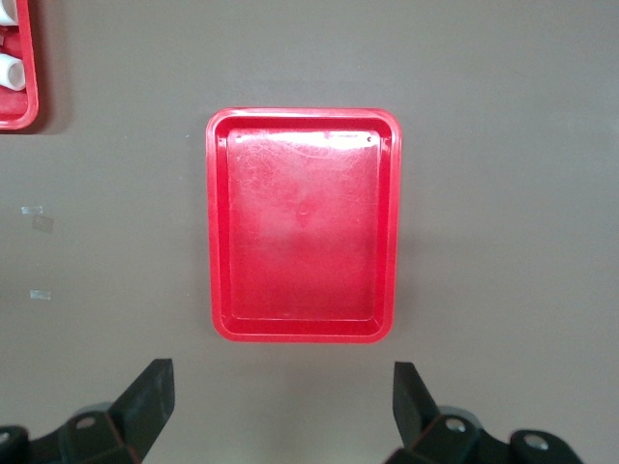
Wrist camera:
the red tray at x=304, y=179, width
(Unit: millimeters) 263 millimeters
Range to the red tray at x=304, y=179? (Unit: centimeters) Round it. 54 centimeters
